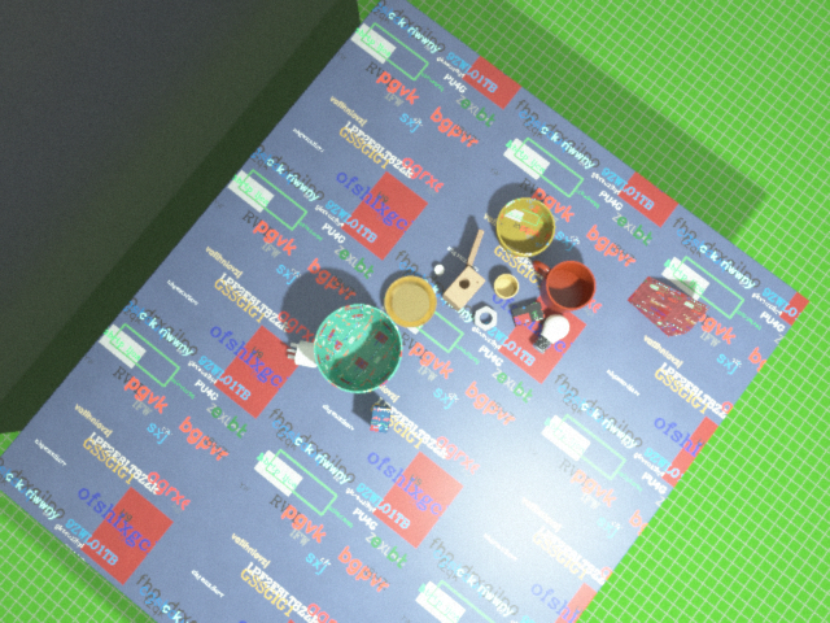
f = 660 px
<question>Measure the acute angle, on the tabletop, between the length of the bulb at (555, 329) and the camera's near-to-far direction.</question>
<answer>approx. 39°</answer>
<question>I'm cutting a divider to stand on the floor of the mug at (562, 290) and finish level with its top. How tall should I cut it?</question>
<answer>approx. 6.9 centimeters</answer>
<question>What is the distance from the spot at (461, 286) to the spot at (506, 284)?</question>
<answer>approx. 9.5 centimeters</answer>
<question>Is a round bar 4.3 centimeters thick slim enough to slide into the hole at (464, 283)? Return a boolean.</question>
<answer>false</answer>
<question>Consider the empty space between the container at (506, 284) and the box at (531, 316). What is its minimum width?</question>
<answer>approx. 2.1 centimeters</answer>
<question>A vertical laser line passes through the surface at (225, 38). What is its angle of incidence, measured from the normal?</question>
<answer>approx. 90°</answer>
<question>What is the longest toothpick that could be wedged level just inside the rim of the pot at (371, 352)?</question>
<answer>approx. 14.2 centimeters</answer>
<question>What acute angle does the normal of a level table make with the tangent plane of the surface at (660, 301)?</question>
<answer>approx. 49°</answer>
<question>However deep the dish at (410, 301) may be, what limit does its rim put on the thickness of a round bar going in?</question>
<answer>approx. 9.2 centimeters</answer>
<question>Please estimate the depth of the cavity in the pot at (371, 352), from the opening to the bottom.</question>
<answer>approx. 11.1 centimeters</answer>
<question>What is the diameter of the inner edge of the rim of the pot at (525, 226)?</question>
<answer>approx. 9.9 centimeters</answer>
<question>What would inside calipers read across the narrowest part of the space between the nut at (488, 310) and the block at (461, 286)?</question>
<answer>approx. 2.3 centimeters</answer>
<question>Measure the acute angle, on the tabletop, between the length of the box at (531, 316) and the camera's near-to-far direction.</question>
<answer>approx. 74°</answer>
